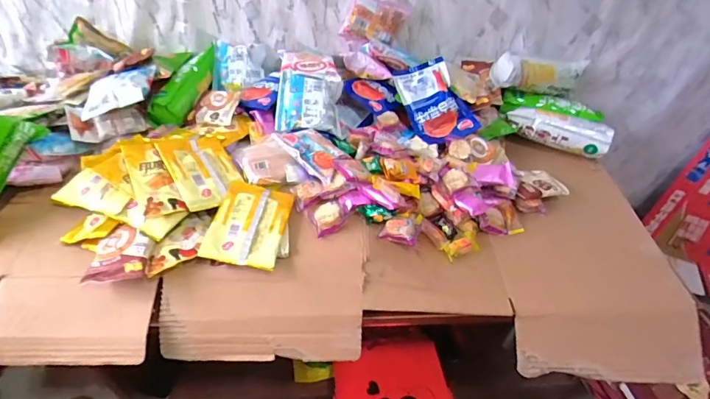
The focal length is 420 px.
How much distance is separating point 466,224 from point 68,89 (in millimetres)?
745

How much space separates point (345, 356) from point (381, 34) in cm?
61.4

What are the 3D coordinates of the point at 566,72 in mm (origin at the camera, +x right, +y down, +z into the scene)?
(462, -278, 911)

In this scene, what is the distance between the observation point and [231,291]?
1.885 ft

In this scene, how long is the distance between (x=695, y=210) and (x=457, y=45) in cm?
77.8

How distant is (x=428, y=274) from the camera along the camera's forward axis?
0.63m

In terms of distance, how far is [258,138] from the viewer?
75.5 cm

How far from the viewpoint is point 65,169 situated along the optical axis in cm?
70.8

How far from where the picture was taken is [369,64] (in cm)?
82.0

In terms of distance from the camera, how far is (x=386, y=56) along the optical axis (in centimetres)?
82.8

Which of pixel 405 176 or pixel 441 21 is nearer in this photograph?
pixel 405 176

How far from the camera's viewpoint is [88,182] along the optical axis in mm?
610

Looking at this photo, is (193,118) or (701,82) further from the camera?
(701,82)

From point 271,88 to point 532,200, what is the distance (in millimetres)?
526

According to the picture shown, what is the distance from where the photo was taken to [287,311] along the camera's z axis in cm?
57.5

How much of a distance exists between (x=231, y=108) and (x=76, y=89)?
0.28m

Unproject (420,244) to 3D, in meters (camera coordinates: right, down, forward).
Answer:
(0.102, 0.070, 0.652)

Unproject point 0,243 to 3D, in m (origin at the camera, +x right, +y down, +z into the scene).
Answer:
(-0.529, 0.065, 0.620)

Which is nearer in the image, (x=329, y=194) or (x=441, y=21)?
(x=329, y=194)

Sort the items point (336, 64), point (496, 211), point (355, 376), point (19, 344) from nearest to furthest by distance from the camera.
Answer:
point (19, 344), point (496, 211), point (355, 376), point (336, 64)

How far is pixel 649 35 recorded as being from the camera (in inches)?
35.03

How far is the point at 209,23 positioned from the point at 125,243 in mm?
514

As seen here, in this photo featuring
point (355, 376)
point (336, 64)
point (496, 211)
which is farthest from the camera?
point (336, 64)
